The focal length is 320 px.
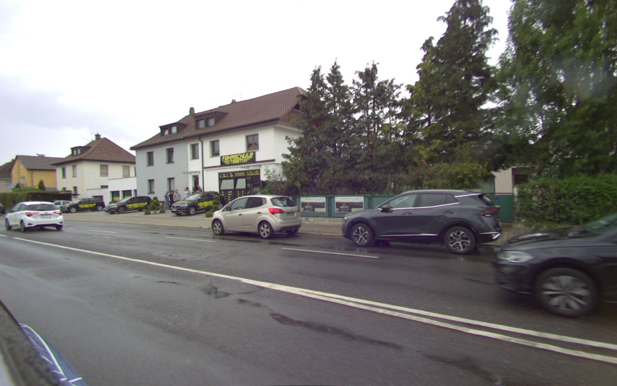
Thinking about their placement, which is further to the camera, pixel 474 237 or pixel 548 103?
pixel 548 103

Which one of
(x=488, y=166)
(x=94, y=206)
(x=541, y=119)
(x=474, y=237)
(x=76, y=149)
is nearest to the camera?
(x=474, y=237)

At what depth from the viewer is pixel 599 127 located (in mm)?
9404

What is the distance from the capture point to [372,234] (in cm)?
933

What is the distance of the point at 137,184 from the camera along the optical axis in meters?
34.8

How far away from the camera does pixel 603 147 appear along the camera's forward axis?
32.3ft

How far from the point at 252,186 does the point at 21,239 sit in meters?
14.9

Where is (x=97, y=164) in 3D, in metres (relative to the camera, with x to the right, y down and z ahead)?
(-28.26, -3.67, 43.87)

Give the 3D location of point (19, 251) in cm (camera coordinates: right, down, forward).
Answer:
(-851, 174, 958)

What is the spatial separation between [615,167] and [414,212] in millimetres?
7658

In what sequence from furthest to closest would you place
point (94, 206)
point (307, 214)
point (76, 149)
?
point (76, 149)
point (94, 206)
point (307, 214)

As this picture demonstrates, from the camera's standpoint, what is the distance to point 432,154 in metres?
13.1

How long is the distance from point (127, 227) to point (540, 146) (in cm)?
1860

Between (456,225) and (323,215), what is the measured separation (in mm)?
7383

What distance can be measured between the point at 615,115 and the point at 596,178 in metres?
2.08

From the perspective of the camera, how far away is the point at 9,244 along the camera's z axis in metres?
11.0

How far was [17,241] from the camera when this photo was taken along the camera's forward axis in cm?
1204

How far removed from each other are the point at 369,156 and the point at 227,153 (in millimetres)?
15889

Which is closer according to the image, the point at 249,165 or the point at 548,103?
the point at 548,103

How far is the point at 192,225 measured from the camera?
17.5 meters

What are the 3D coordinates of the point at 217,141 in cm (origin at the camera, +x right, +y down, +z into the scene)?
(-751, -431, 2793)

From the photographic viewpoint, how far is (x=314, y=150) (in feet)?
50.6

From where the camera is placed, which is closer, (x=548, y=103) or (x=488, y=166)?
(x=548, y=103)
